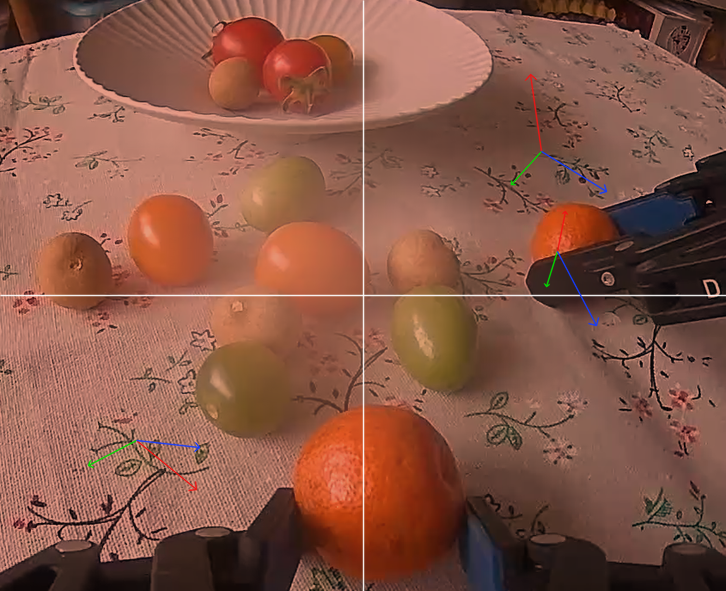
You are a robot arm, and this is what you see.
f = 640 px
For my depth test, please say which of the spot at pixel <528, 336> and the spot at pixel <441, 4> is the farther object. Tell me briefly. The spot at pixel <441, 4>.
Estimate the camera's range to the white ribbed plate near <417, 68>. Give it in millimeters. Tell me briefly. It's about 323 millimetres away.
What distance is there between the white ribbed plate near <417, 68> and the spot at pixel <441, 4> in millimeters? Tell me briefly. I get 1169 millimetres.
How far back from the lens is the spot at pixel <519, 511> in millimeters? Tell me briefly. Maybe 168 millimetres.
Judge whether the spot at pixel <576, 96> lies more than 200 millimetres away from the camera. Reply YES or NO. YES
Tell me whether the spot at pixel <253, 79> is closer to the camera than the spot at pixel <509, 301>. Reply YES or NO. NO
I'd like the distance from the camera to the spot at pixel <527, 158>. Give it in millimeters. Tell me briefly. The depth is 319 millimetres.
